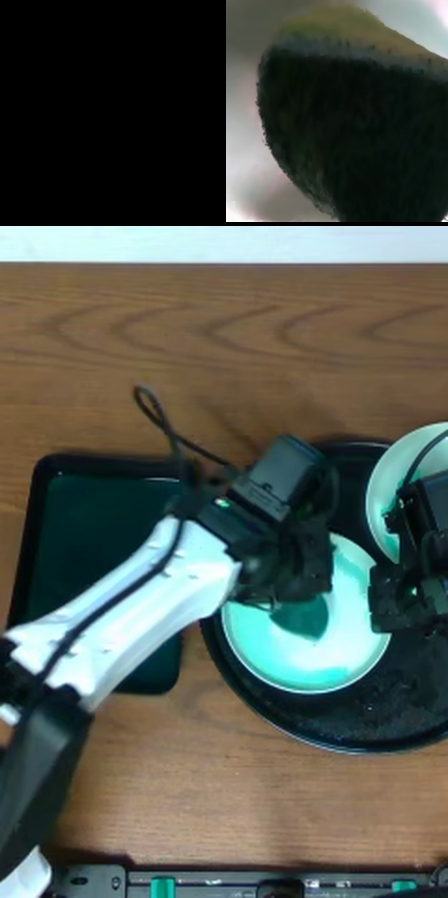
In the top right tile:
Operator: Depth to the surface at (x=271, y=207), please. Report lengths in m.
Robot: roughly 0.149 m
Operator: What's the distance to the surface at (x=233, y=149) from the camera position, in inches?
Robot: roughly 5.5 in
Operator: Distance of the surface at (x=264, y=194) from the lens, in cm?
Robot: roughly 14.7 cm
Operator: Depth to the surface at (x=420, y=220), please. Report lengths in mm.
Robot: roughly 75 mm
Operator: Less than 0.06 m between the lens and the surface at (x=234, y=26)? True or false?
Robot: false
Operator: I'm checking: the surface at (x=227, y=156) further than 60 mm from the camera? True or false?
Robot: true
